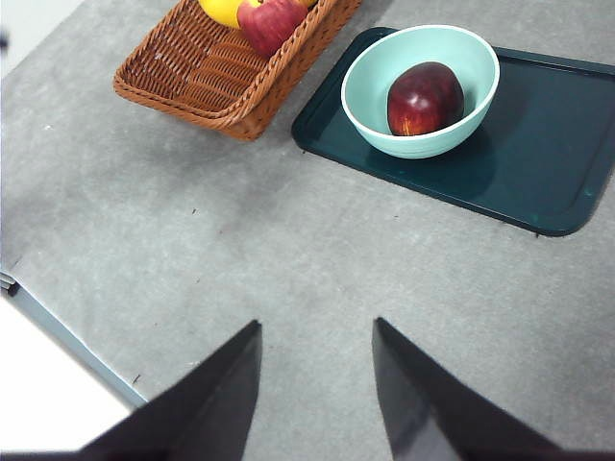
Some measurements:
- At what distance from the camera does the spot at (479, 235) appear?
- 32.7 centimeters
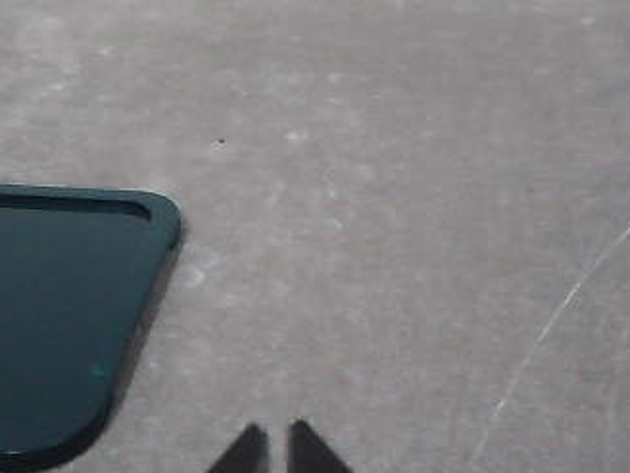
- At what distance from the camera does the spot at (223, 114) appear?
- 49.2 centimeters
